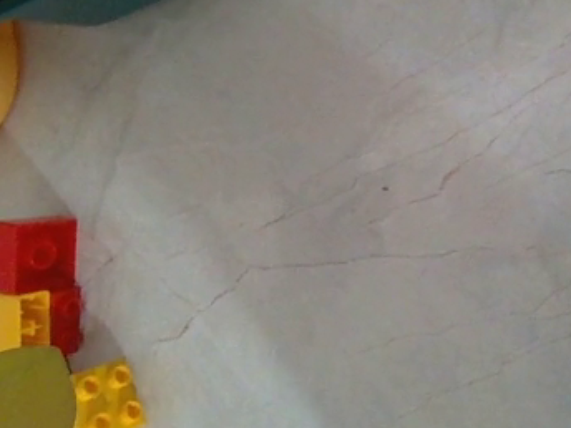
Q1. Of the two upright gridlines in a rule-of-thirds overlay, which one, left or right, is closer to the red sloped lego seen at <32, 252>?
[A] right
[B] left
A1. B

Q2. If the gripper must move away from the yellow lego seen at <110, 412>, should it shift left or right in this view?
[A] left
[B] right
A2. B

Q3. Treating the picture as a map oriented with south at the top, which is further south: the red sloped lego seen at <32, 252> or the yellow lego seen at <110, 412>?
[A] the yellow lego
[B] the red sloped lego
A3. B

